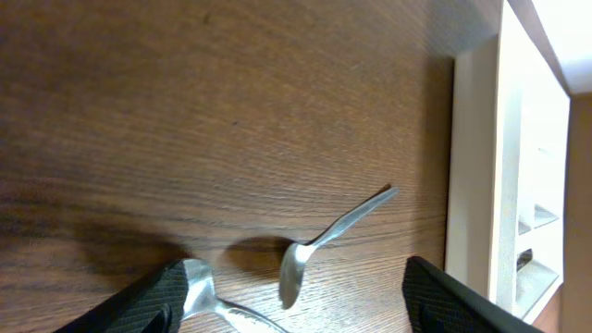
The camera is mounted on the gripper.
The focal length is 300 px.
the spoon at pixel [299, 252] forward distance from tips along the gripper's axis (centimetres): 6.0
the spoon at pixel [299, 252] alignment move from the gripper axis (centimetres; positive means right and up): [0.2, -4.6]
